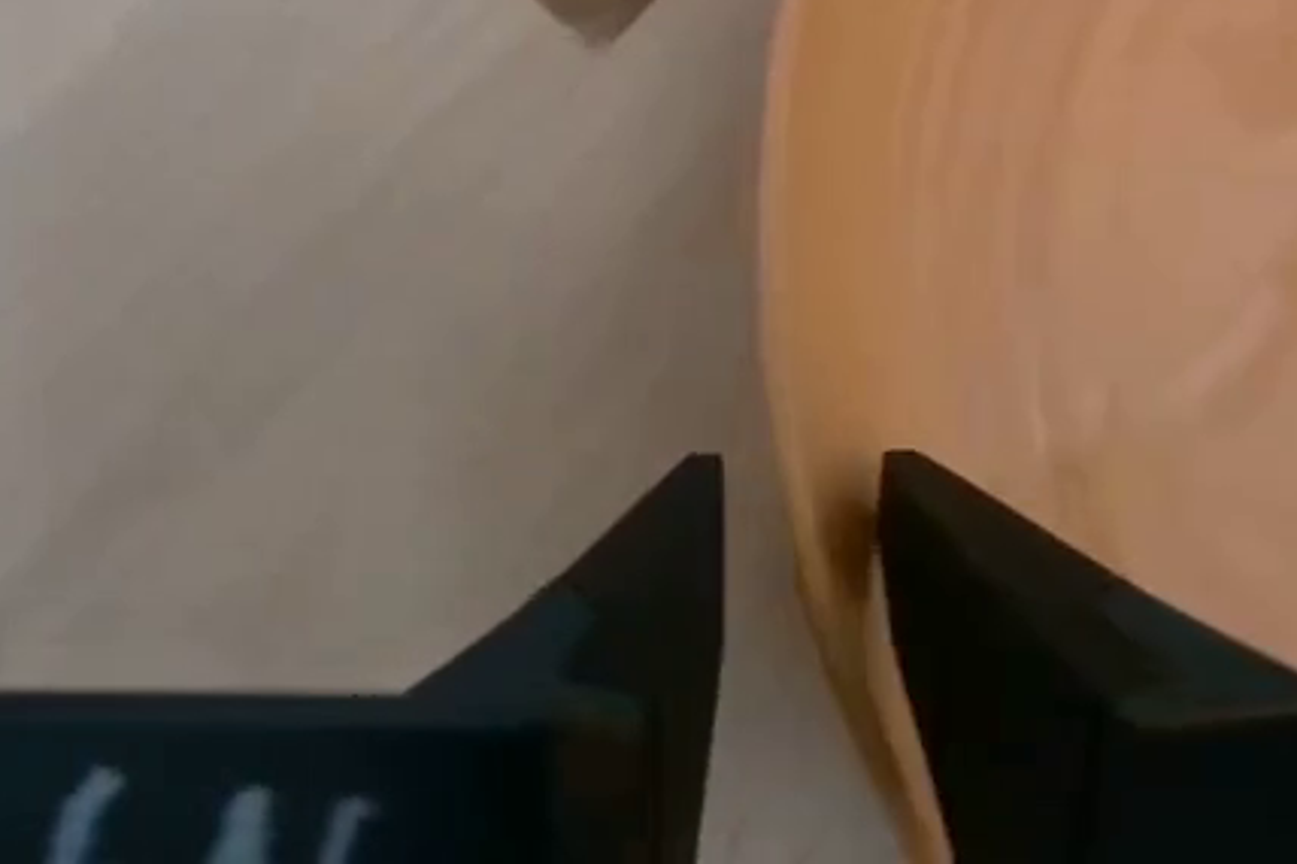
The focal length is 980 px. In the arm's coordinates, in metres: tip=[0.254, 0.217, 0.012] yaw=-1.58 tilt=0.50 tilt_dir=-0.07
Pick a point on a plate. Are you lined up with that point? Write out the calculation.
Plate: pixel (1243, 228)
Going straight down, the gripper lands at: (795, 492)
Gap right in the image ≈ 0.056 m
Gap up in the image ≈ 0.032 m
Image right, in the arm's axes = (cos(yaw), sin(yaw)) = (cos(-1.58), sin(-1.58)) = (-0.009, -1.000)
Image up, in the arm's axes = (-sin(yaw), cos(yaw)) = (1.000, -0.009)
Move = gap right × image right + gap up × image up = 0.056 × (-0.009, -1.000) + 0.032 × (1.000, -0.009) = (0.031, -0.056) m
New position = tip + move = (0.254, 0.217) + (0.031, -0.056) = (0.285, 0.161) m
Length of the move = √(0.031² + (-0.056)²) = 0.064 m
Lined up (within 0.02 m)? 0.064 ≥ 0.02, so no
